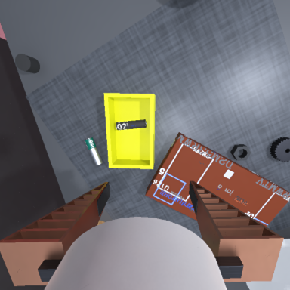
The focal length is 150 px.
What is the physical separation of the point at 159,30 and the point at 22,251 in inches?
11.32

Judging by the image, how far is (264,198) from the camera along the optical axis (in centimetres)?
24.5

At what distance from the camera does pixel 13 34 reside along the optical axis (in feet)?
0.86

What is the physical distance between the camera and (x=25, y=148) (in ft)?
1.65

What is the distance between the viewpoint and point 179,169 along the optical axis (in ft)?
0.83

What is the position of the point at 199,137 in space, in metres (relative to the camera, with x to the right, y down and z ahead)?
(0.099, -0.013, 0.261)

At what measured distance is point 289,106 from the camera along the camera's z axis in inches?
8.95

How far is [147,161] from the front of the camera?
0.904 feet

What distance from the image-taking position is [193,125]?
257 millimetres

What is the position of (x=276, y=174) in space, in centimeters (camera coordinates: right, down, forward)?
(24.8, 5.5, 25.8)

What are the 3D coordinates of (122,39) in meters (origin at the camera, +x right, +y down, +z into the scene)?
(-0.032, -0.165, 0.240)

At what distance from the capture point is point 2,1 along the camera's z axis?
254 millimetres

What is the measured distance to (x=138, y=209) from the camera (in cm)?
31.5

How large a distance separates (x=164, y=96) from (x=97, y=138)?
0.14 metres
